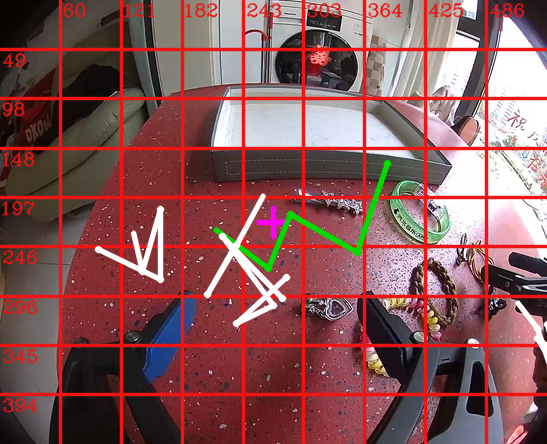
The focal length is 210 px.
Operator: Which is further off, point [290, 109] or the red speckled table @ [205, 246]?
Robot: Point [290, 109] is more distant.
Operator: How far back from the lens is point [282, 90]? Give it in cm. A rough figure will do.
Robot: 29 cm.
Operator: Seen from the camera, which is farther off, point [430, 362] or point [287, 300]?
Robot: The farther one is point [287, 300].
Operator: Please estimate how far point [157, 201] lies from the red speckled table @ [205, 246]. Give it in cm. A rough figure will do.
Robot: I'd say 8 cm.
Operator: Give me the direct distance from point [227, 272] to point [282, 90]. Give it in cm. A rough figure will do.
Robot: Around 30 cm, point to point.
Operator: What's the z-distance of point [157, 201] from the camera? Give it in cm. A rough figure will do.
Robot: The depth is 18 cm.
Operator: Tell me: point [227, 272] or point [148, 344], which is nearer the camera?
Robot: It looks like point [148, 344] is nearer.
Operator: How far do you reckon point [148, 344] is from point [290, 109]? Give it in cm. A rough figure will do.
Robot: Roughly 34 cm in a straight line.
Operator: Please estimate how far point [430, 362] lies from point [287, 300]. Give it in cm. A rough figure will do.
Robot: Straight line: 10 cm.
